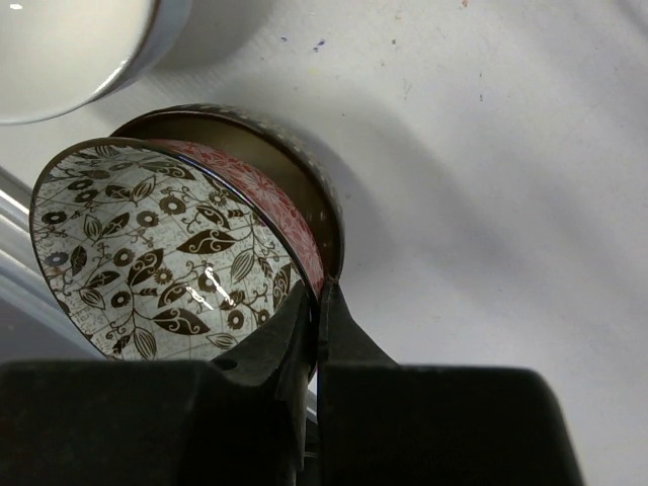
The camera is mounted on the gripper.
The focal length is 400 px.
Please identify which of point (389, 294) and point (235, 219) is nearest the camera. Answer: point (235, 219)
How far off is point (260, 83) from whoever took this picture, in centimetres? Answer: 18.9cm
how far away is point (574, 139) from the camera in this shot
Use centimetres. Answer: 18.5cm
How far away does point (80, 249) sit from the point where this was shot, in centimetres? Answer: 16.2cm
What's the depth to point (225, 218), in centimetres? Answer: 18.0cm
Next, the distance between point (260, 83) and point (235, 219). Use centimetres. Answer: 6.6cm
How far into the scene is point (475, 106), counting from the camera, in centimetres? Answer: 18.3cm
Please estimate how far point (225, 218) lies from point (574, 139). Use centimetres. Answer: 16.6cm
